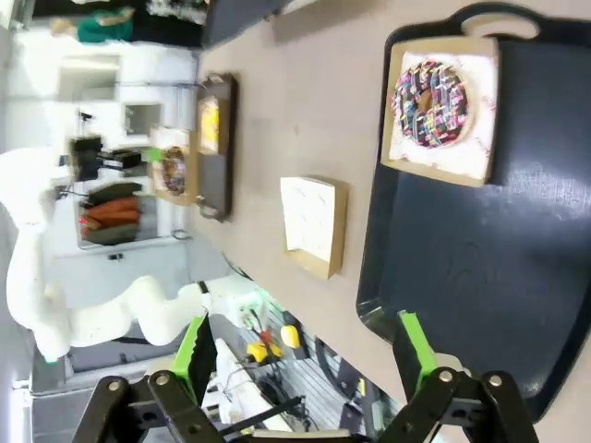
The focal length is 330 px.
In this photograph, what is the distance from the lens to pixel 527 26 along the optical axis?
8.80 inches

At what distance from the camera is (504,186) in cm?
28.4

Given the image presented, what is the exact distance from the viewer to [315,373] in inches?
33.93

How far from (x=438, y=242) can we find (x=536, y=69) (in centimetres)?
21.9

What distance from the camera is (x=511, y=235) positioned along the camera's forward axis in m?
0.283

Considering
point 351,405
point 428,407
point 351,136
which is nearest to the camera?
point 428,407

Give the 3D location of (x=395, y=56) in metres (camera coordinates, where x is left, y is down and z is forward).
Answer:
(-0.113, -0.195, 0.333)

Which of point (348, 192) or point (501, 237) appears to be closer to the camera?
point (501, 237)

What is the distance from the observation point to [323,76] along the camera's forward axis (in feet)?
1.637

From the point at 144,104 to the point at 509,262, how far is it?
163.99 inches

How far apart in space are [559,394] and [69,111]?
4.356 meters

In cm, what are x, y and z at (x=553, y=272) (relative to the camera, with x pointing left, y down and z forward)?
(-24.2, 4.1, 24.7)

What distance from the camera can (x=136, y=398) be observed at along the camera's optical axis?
85 mm

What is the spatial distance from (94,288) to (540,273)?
15.358 feet

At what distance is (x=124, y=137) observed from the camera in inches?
140.93

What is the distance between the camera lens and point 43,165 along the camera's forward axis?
1.568ft

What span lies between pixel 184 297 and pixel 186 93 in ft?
11.647

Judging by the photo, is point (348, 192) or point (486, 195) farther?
point (348, 192)

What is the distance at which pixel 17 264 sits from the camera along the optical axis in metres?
0.513

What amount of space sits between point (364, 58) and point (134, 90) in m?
3.913

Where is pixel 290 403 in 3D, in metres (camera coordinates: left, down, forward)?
(0.015, 0.447, 0.776)

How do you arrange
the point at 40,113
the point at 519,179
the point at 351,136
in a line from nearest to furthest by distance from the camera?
the point at 519,179 → the point at 351,136 → the point at 40,113

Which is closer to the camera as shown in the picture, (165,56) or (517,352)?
(517,352)
